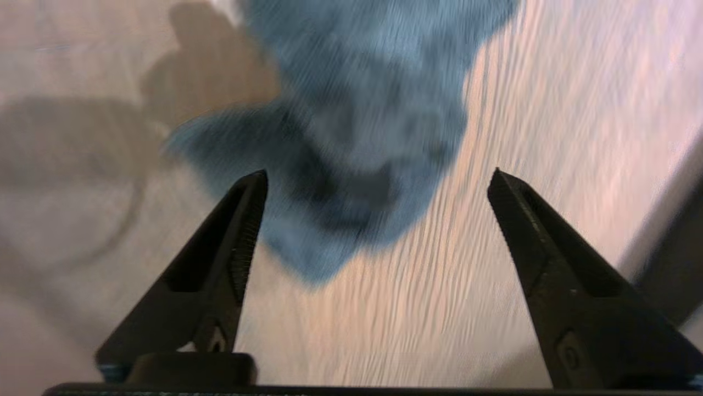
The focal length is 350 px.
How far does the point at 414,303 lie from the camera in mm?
311

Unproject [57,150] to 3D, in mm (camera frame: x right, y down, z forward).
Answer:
(-141, -20, 169)

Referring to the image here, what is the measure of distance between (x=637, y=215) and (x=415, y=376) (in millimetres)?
276

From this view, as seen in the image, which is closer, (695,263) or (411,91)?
(411,91)

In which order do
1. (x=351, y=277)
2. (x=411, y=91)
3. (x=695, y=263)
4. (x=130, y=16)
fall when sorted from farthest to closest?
(x=695, y=263)
(x=351, y=277)
(x=411, y=91)
(x=130, y=16)

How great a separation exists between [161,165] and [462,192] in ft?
0.622

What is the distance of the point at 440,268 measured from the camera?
0.291m

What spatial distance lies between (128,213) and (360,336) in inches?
8.61

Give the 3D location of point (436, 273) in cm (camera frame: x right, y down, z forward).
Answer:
(7.2, 6.6, 29.2)

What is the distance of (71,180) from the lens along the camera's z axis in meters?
0.179

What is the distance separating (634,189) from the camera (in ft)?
0.932

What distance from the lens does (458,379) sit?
429 millimetres

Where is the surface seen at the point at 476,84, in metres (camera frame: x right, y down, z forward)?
(0.073, -0.062, 0.201)

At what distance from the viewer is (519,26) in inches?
7.42

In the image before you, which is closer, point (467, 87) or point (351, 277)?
point (467, 87)

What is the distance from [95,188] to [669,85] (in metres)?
0.363

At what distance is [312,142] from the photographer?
7.21 inches

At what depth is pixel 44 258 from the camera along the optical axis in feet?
0.659

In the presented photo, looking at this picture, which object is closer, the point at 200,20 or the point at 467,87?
the point at 200,20

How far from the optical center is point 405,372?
0.385 meters

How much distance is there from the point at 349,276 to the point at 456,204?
9.6 cm

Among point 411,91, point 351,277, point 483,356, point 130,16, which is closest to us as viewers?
point 130,16

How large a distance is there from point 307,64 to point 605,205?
273 millimetres
